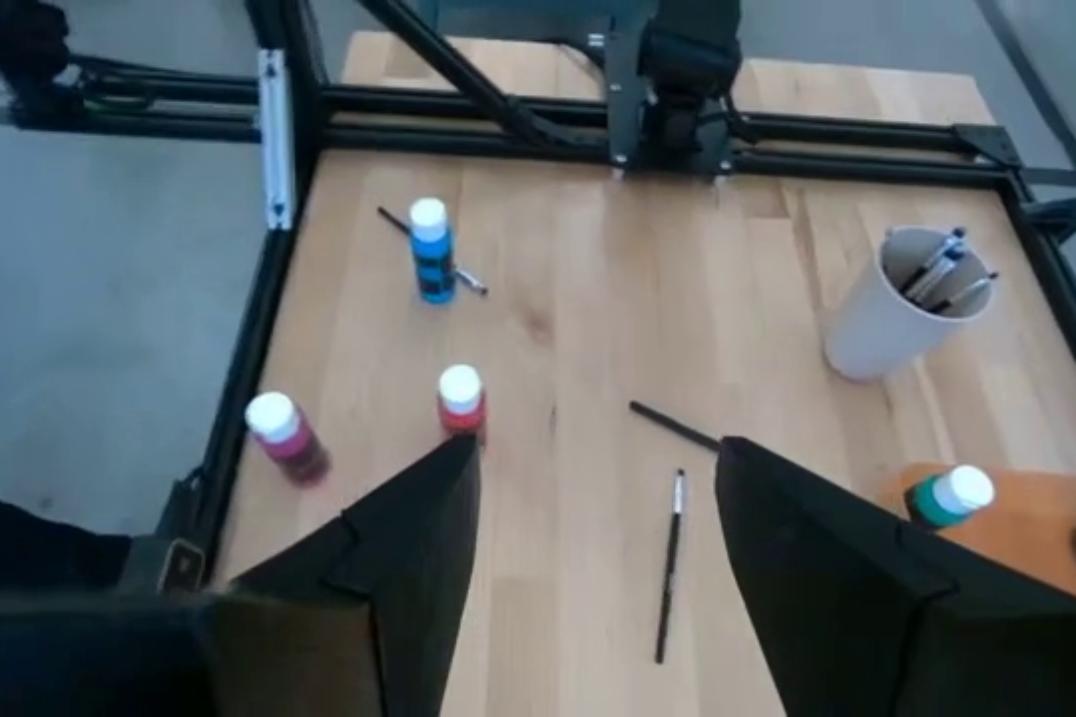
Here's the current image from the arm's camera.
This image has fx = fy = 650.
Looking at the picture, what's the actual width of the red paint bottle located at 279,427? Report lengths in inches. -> Approx. 1.2in.
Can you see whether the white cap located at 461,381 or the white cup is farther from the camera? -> The white cup.
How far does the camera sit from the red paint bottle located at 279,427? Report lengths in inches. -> Approx. 15.6in.
